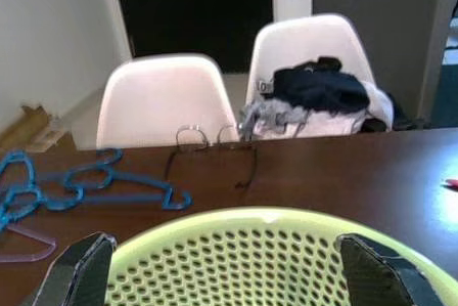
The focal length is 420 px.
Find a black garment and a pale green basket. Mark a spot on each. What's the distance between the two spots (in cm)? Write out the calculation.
Black garment: at (315, 86), depth ≈ 93.9 cm
Pale green basket: at (227, 301), depth ≈ 36.9 cm
Difference in the image plane ≈ 41.5 cm
Depth difference = 93.9 − 36.9 = 57.0 cm
Total distance = √(difference in the image plane² + depth difference²) = √(41.5² + 57.0²) = 70.5 cm
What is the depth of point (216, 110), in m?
0.849
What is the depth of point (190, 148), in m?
0.716
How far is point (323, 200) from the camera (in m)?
0.531
